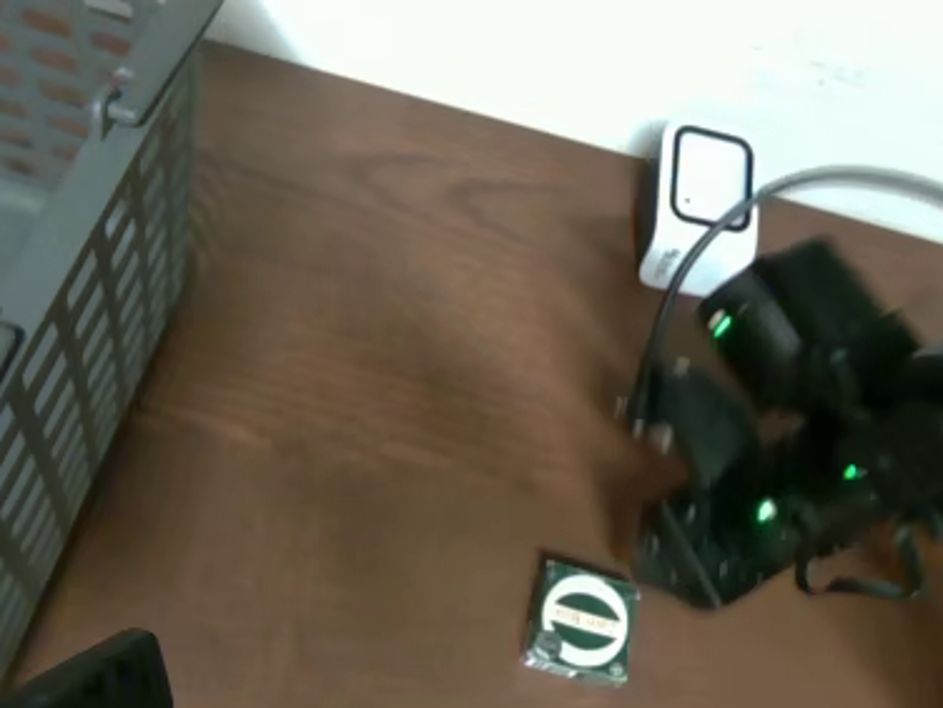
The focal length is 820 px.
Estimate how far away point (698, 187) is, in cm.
65.5
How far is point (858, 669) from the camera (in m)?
0.575
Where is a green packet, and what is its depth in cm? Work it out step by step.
Location: (585, 603)
Edge pixels: (573, 676), (592, 574)
Apparent size = √((592 - 573)² + (676 - 574)²) = 104 px
Real size ≈ 6.4 cm
Distance = focal length · real size / apparent size = 820 · 6.4 / 104 = 50.5 cm
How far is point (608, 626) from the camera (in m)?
0.524
